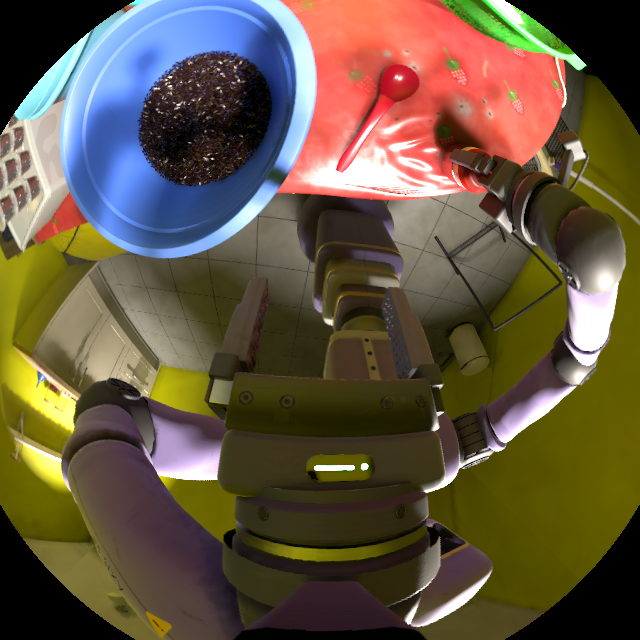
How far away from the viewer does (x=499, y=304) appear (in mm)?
1377

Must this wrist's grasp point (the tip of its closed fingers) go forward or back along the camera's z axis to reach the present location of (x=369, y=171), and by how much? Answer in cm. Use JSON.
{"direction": "forward", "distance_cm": 11.8}

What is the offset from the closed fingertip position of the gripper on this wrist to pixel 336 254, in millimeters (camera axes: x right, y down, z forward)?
(40, -160, 451)

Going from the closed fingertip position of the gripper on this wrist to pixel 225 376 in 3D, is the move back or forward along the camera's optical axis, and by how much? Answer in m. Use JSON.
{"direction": "back", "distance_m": 0.054}

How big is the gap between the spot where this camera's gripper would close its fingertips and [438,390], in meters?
0.08

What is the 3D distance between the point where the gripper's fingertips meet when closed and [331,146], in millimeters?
226

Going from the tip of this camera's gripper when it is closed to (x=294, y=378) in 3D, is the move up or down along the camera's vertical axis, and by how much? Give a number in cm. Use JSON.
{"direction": "down", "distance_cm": 3.5}

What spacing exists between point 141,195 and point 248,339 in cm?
29.8

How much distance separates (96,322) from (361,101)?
2042 mm

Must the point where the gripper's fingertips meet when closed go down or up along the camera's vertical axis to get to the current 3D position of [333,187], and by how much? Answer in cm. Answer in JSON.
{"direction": "up", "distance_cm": 16.5}

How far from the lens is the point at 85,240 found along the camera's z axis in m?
0.60

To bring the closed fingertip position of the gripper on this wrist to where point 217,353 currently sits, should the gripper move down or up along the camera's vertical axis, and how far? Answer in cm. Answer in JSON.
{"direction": "down", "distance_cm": 3.0}

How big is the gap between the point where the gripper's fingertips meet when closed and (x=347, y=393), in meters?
0.07

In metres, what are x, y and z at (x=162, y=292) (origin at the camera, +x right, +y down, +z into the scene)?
(-1.150, -0.201, 1.335)

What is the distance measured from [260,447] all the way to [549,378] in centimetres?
36.8

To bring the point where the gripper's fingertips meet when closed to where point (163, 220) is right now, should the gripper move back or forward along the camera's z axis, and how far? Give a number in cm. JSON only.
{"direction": "forward", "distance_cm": 8.2}

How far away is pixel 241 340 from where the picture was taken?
0.294ft

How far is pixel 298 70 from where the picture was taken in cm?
8.5

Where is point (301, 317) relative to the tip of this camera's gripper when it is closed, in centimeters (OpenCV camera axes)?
(-13.2, -0.1, 139.6)

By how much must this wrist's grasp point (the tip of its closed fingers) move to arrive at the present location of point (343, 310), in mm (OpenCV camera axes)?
(52, -6, 407)
